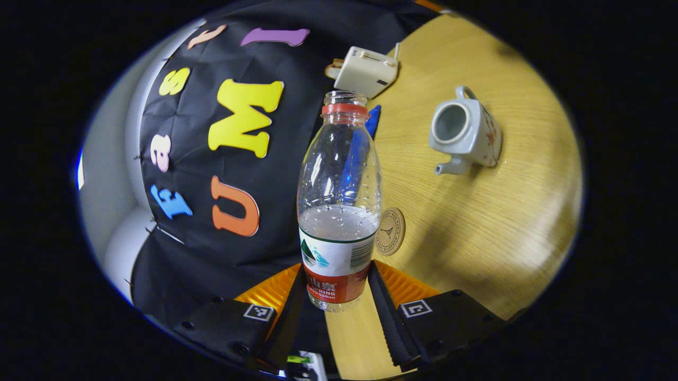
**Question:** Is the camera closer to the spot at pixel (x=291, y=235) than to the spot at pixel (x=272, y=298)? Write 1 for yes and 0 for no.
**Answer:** 0

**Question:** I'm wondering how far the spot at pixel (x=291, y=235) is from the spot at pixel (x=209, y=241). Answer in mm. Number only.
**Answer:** 506

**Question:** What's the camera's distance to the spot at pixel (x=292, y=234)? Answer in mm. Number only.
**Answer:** 731

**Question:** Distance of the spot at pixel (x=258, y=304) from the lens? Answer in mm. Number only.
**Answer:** 72

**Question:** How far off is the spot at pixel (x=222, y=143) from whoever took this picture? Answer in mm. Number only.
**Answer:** 546

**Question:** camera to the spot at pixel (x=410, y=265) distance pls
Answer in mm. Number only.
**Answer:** 205

